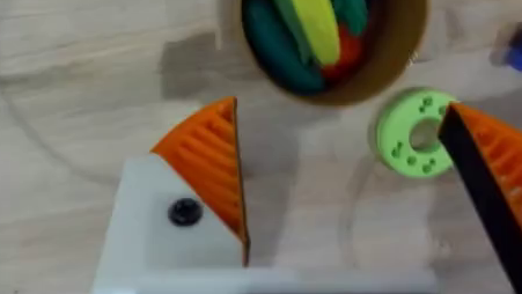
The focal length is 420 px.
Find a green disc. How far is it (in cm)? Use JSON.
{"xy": [420, 161], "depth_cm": 41.3}
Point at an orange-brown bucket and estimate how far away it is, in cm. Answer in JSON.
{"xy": [399, 8], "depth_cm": 32.8}
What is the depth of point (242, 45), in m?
0.397
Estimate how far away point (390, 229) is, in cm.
43.8
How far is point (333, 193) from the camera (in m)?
0.426
